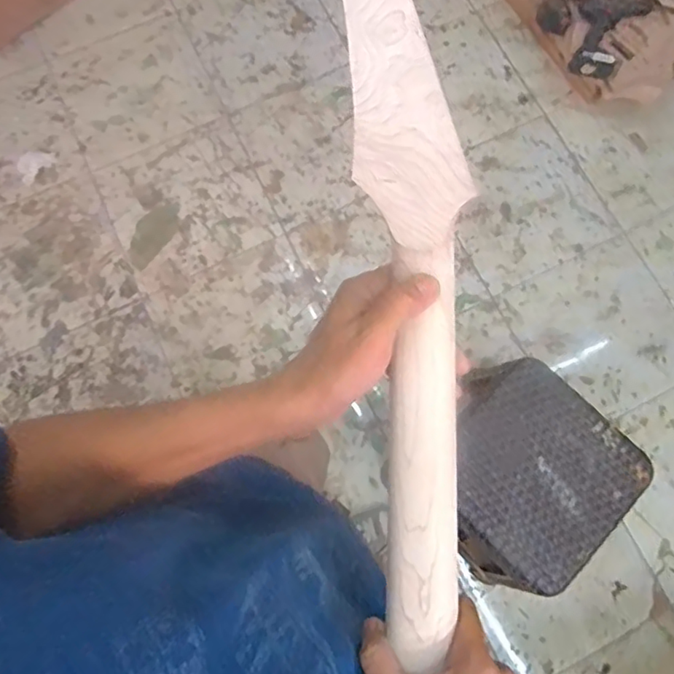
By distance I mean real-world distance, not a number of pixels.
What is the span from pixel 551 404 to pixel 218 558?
0.698m

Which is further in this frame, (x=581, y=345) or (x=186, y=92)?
(x=186, y=92)

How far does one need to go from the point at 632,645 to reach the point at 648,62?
1353 millimetres

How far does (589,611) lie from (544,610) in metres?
0.097

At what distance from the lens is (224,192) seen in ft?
4.983

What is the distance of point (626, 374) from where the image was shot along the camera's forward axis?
131.8 centimetres

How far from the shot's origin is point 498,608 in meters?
1.264

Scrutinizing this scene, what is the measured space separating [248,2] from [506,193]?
91.7 cm

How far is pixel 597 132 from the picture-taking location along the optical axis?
1466 millimetres

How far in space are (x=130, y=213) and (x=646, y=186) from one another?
4.407 feet

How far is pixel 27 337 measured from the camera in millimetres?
1472

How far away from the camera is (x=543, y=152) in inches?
58.63

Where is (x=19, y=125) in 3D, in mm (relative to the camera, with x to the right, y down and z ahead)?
(-860, -579, 1613)

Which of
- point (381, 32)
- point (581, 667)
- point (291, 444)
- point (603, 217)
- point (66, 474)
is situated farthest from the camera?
point (603, 217)

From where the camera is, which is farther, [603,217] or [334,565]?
[603,217]

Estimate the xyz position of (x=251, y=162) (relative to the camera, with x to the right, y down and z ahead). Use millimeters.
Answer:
(-225, -466, 1532)

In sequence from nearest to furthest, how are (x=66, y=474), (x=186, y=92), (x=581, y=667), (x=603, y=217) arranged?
(x=66, y=474) → (x=581, y=667) → (x=603, y=217) → (x=186, y=92)

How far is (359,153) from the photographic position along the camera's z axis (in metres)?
0.368

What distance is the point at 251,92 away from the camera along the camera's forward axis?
157.0 centimetres

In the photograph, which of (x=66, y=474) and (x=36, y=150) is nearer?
(x=66, y=474)

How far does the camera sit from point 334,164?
1489 millimetres

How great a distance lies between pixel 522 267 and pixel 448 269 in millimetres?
1129

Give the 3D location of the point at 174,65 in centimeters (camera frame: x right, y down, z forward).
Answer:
(-45.0, -76.1, 161.5)
